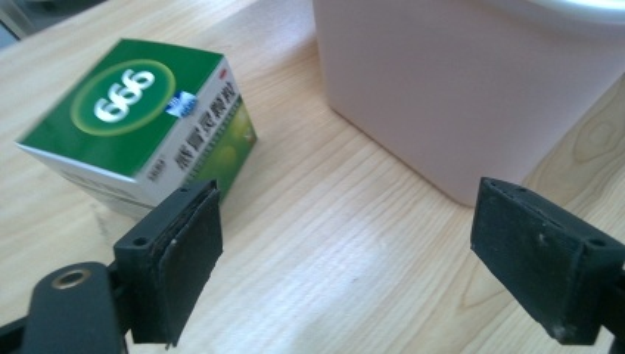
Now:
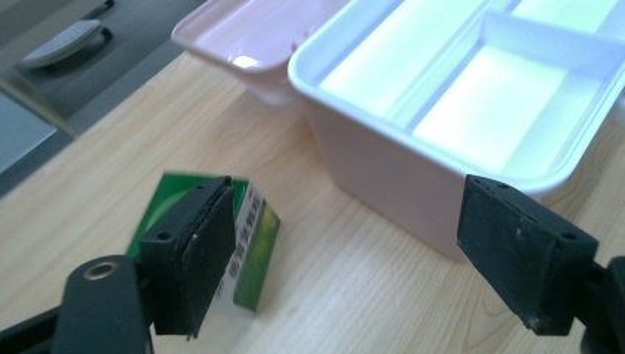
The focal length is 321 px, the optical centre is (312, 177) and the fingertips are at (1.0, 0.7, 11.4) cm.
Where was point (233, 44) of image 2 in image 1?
out of view
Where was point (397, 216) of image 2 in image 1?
[398, 148]
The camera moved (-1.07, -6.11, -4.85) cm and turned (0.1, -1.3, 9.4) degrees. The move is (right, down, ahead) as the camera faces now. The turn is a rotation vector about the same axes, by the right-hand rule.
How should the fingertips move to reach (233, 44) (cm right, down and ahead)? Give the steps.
Same point in image 1: out of view, so can't triangulate
Estimated depth ≈ 29.5 cm
Right of the camera = (x - centre x) × depth / focal length = (233 - 312) × 29.5 / 321 = -7.3 cm
Down from the camera = (y - centre y) × depth / focal length = (44 - 177) × 29.5 / 321 = -12.2 cm
Offset = (right, down, depth) - fingertips = (-7.3, -12.2, 29.5) - (1.0, 0.7, 11.4) = (-8.3, -12.9, 18.1) cm
Is that point where the fingertips would close? no
